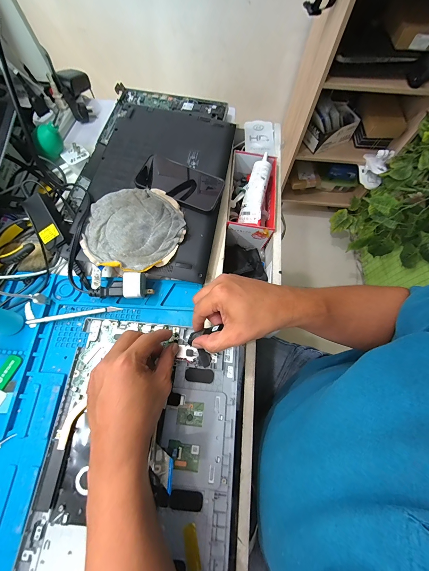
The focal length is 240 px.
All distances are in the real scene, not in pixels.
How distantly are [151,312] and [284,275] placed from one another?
0.903 meters

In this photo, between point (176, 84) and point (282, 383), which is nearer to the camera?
point (282, 383)

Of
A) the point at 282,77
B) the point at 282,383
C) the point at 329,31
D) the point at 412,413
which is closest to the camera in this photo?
the point at 412,413

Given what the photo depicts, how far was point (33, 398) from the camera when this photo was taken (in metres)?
0.332

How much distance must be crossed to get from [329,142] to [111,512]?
125.9 centimetres

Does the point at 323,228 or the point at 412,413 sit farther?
the point at 323,228

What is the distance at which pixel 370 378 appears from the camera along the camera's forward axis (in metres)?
0.248

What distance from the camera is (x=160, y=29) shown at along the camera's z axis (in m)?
1.033

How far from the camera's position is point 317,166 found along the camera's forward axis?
3.689 feet

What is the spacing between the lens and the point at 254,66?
1104 millimetres

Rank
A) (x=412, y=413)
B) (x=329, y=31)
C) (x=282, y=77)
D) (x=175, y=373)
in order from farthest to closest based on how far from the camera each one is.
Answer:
(x=282, y=77), (x=329, y=31), (x=175, y=373), (x=412, y=413)

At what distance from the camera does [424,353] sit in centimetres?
22.6

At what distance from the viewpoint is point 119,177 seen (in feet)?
1.432

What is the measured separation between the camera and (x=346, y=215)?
1.133 m

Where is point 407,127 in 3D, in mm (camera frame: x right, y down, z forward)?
(697, -572, 867)

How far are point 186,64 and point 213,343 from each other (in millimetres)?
1400

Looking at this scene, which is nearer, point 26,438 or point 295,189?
point 26,438

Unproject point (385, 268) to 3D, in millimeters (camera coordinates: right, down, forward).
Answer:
(745, -73, 1046)

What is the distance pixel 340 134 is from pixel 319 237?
0.479 metres

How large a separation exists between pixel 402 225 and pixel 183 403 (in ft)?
3.168

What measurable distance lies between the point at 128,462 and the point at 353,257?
1317mm

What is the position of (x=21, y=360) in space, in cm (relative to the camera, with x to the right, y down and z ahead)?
(-28.4, 11.0, 35.4)

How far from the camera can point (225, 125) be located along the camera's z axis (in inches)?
19.46
